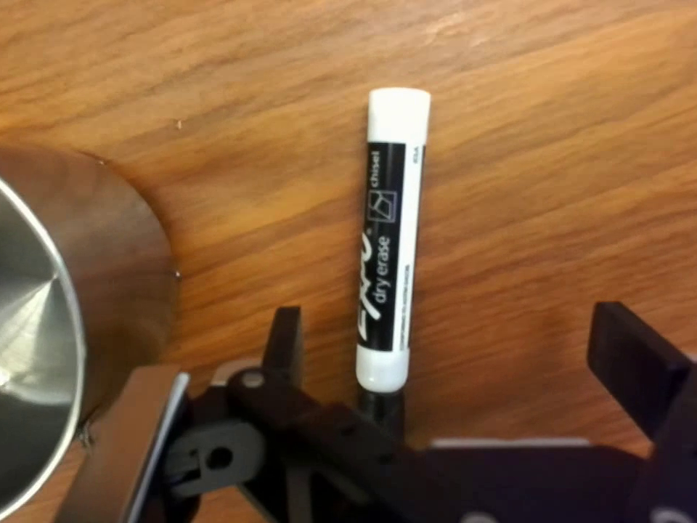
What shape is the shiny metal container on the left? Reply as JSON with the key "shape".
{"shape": "cylinder"}
Please report the distance between the lens and the marker at column 393, row 232.
~163 millimetres
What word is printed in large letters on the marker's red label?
The label is black and white, not red; it says EXPO.
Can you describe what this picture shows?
A black and white Expo dry erase marker lies on a wood-grain surface between the dark fingers of a gripper, with a shiny metal container partly visible on the left.
